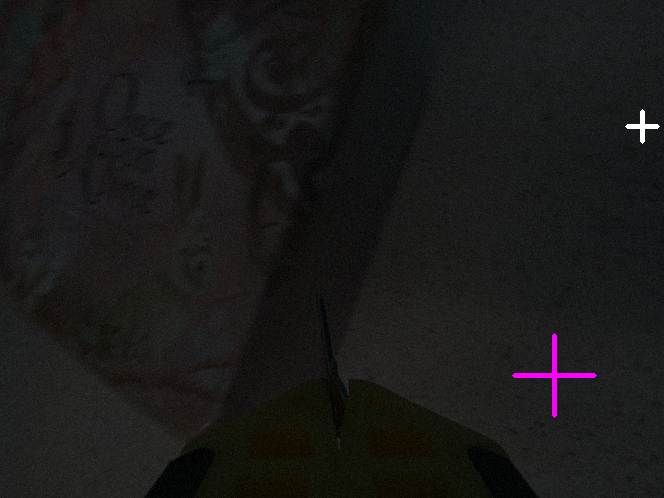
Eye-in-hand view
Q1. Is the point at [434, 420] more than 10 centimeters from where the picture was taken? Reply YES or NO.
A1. NO

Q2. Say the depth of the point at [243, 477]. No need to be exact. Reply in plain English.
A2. Roughly 6 centimeters from the viewpoint.

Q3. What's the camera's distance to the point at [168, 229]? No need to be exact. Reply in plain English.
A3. Estimated at 15 centimeters.

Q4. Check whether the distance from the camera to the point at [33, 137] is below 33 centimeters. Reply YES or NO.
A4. YES

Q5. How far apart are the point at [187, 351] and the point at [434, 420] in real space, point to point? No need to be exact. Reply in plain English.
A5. Looks like 10 centimeters.

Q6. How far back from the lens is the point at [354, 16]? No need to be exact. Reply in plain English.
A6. Maybe 13 centimeters.

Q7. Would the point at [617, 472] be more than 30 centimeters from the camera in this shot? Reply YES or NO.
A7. NO

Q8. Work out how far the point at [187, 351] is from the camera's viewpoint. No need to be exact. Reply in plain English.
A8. The point at [187, 351] sits about 14 centimeters away.

